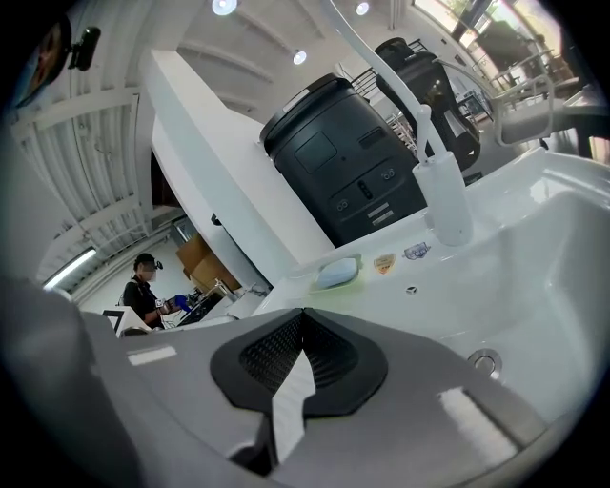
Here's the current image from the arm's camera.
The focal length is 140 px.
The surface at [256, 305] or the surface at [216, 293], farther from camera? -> The surface at [216, 293]
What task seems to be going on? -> A gripper is being moved over a sink area, perhaps to pick up or tidy something there.
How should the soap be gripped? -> Gently by its sides, as it may be slippery
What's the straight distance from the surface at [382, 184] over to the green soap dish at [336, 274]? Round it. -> 47 cm
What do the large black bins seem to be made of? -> Hard plastic
